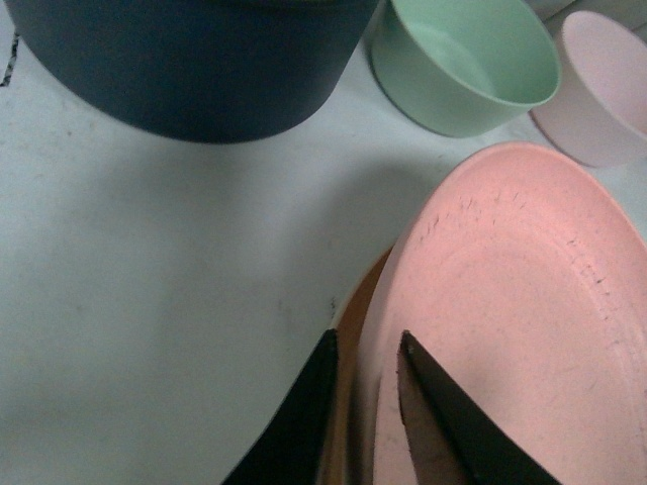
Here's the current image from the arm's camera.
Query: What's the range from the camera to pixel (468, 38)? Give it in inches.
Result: 11 in
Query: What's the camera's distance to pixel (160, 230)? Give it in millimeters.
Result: 165 mm
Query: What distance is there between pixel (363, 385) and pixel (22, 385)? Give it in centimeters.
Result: 11 cm
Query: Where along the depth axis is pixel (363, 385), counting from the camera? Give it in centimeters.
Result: 8 cm
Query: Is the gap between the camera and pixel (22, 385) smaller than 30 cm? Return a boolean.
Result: true
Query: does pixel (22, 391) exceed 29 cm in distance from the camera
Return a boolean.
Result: false
